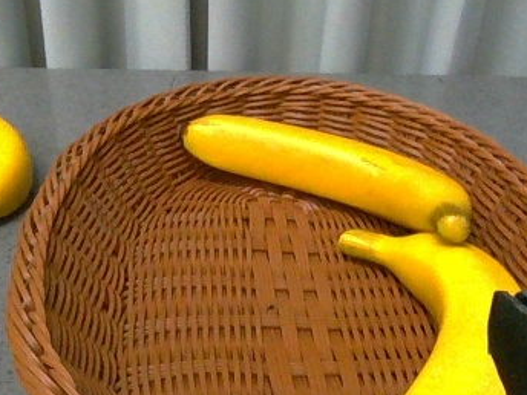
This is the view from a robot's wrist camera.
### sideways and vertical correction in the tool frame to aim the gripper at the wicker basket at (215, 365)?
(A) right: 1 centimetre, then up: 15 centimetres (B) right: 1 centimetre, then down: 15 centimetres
B

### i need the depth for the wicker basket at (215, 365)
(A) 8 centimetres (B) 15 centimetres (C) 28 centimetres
C

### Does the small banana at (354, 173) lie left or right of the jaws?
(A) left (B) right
B

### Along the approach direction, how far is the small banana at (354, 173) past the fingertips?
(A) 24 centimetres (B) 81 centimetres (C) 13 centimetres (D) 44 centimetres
A

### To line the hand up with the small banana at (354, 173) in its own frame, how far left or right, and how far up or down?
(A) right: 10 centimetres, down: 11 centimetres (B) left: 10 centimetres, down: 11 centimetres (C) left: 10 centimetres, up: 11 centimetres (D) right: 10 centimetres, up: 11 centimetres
A

